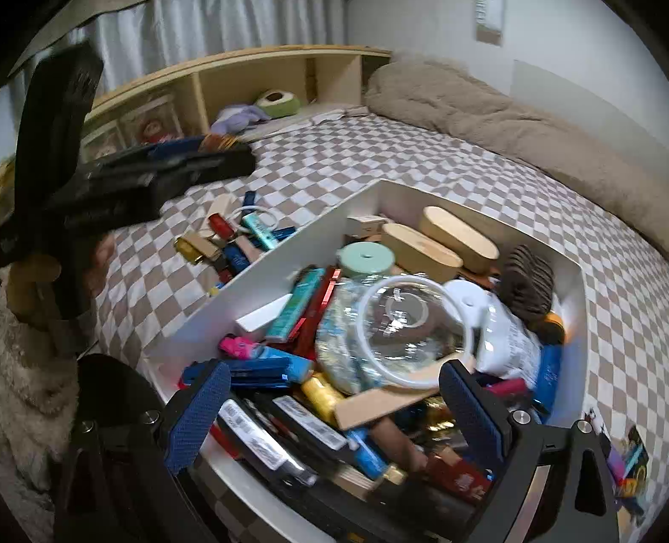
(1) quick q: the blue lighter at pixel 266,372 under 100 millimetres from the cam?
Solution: no
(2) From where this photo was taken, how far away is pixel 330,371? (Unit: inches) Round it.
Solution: The camera is 6 inches from pixel 330,371.
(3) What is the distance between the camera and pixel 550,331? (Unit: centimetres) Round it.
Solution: Looks like 17 centimetres.
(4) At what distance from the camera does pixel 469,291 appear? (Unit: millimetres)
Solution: Approximately 201 millimetres.
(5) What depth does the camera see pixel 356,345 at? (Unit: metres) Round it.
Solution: Approximately 0.17 metres.
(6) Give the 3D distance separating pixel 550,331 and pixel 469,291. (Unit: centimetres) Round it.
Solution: Roughly 9 centimetres.
